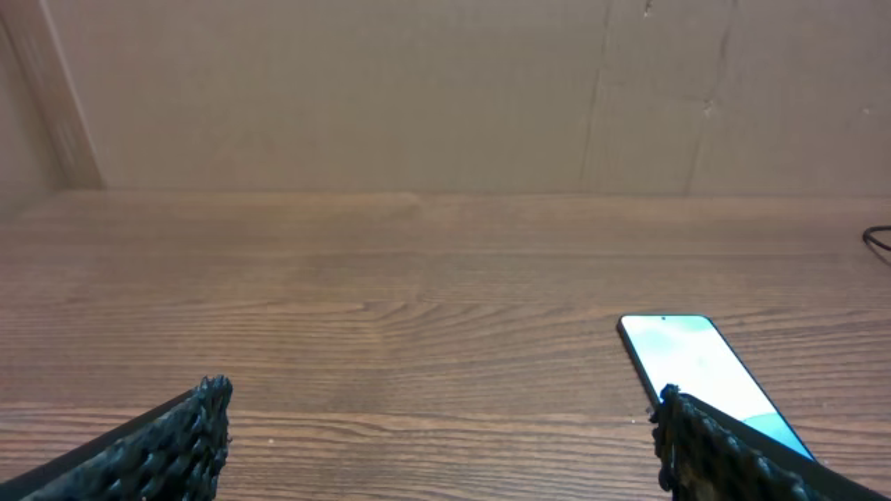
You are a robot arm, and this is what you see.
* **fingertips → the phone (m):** 0.300
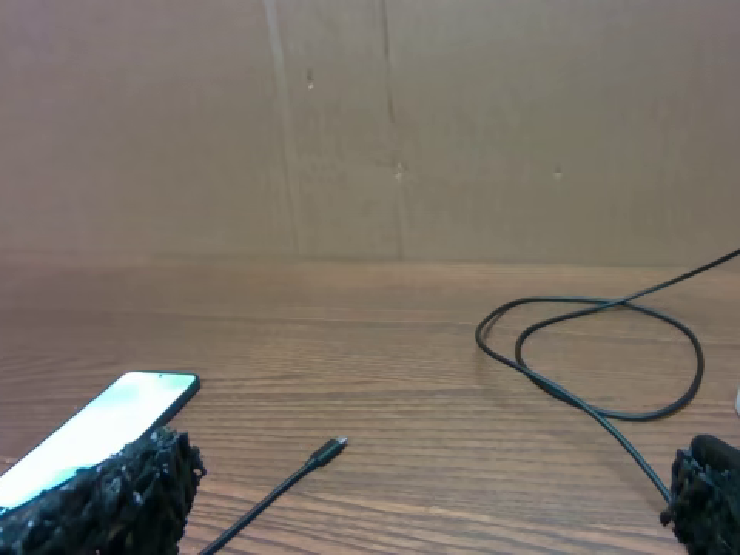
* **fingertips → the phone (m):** 0.407
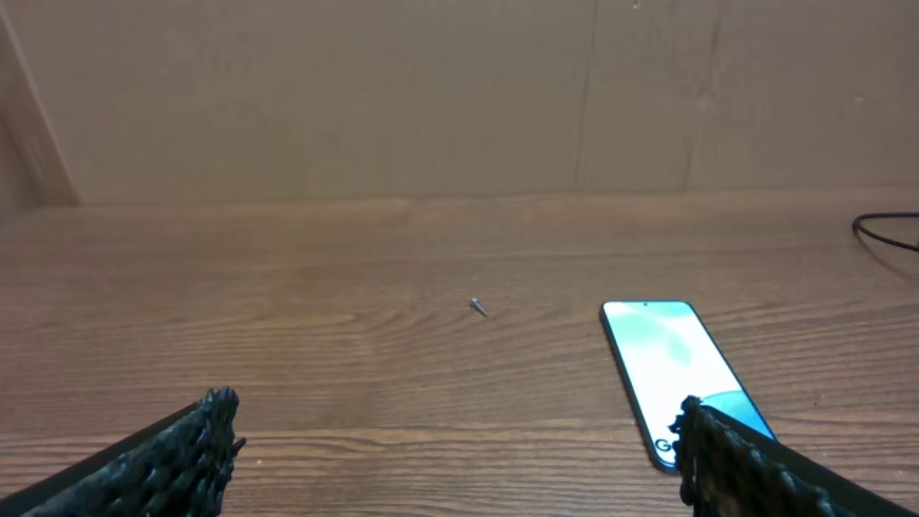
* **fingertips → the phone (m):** 0.280
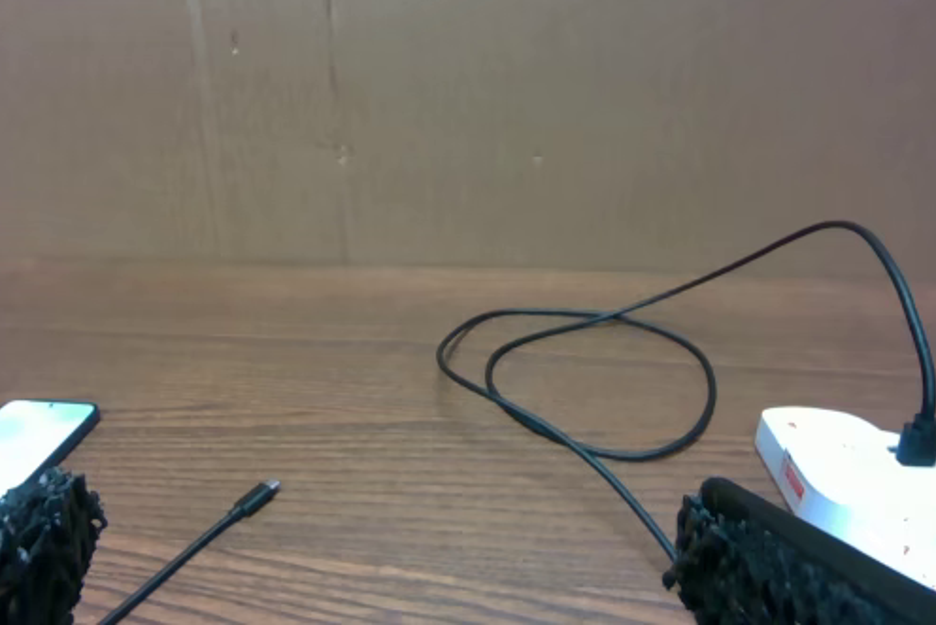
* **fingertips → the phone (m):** 0.404
